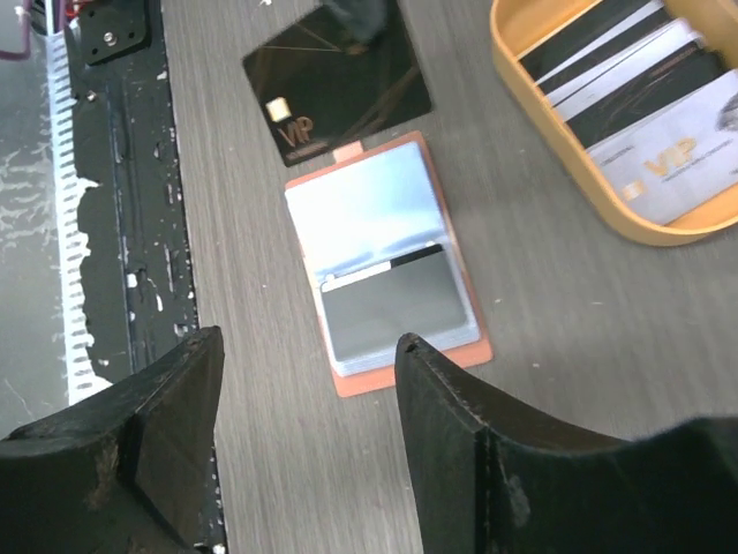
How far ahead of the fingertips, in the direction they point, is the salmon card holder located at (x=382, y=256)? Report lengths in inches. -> 5.7 inches
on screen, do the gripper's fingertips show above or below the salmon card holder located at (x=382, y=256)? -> below
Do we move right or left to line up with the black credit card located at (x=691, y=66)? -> right
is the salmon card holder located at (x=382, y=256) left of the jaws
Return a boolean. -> false
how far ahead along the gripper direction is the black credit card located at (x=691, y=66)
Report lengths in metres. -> 0.187 metres
